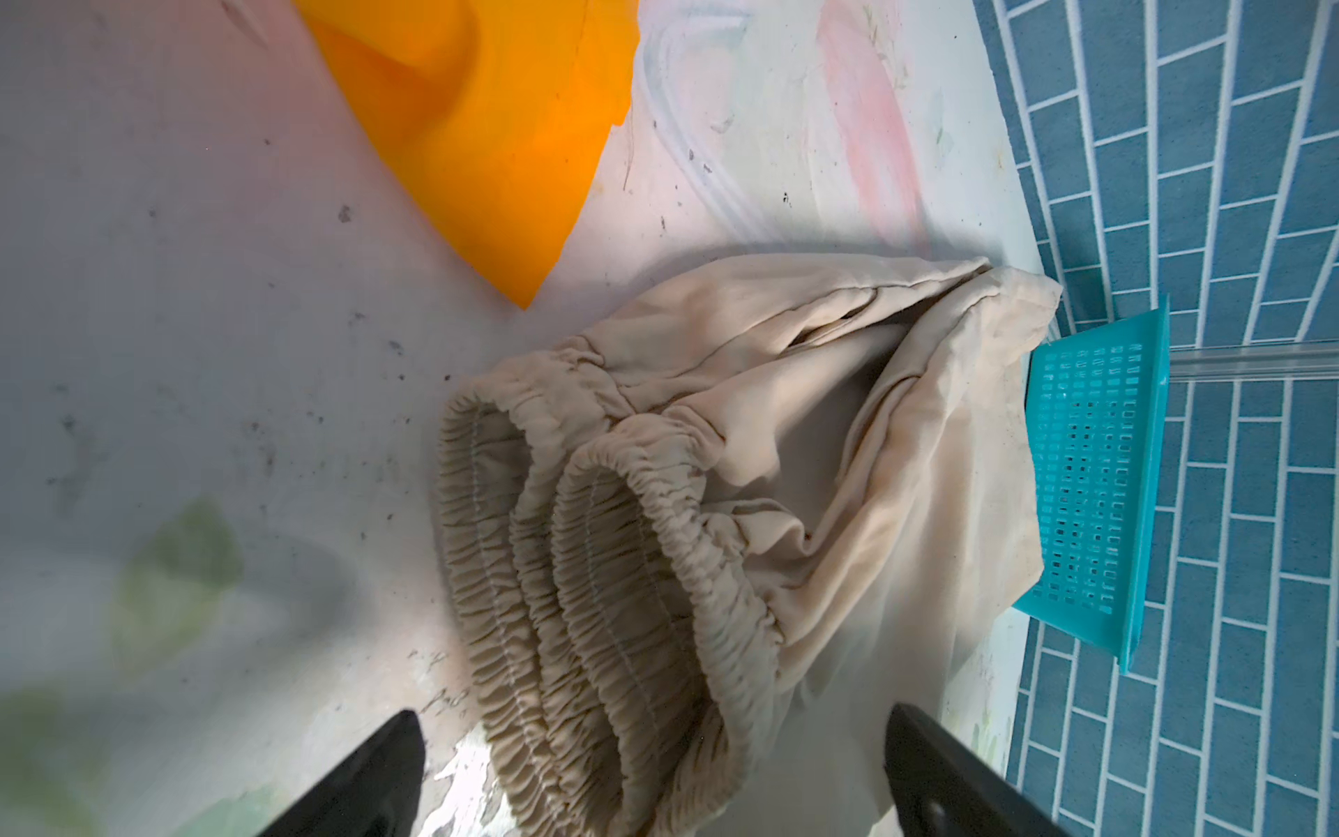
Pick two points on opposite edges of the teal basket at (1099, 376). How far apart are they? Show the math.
Physical span ≈ 31.1 cm
Edges: (1071, 633), (1104, 326)
Apparent span = √((1104 - 1071)² + (633 - 326)²) = 309 px
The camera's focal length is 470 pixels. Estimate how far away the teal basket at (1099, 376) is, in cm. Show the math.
Distance = focal length · physical span / apparent span = 470 · 31.1 / 309 = 47.3 cm
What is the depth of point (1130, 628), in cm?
44.4
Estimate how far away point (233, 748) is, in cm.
9.7
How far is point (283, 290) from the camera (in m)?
0.097
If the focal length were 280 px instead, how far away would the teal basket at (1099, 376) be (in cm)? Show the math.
Distance = focal length · physical span / apparent span = 280 · 31.1 / 309 = 28.2 cm
